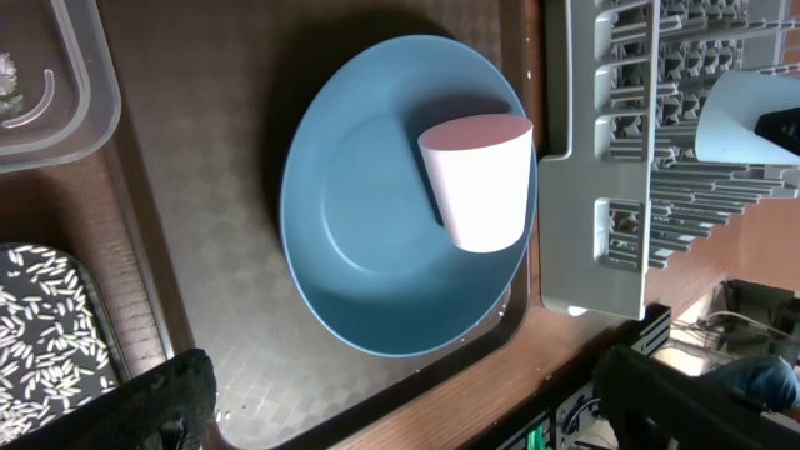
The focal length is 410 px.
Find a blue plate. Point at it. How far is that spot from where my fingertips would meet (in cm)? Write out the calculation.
Where the fingertips would meet: pixel (399, 369), depth ≈ 9.5 cm
Blue plate: pixel (398, 291), depth ≈ 30.8 cm
Ahead = object depth - fingertip depth = 30.8 - 9.5 = 21.3 cm
Right of the fingertips ≈ -0.3 cm
Down from the fingertips ≈ 1.6 cm
Distance = sqrt(ahead^2 + right^2 + down^2) = sqrt(21.3^2 + (-0.3)^2 + 1.6^2) = 21.4 cm
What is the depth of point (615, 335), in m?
0.551
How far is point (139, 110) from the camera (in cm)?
20.0
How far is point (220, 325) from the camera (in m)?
0.240
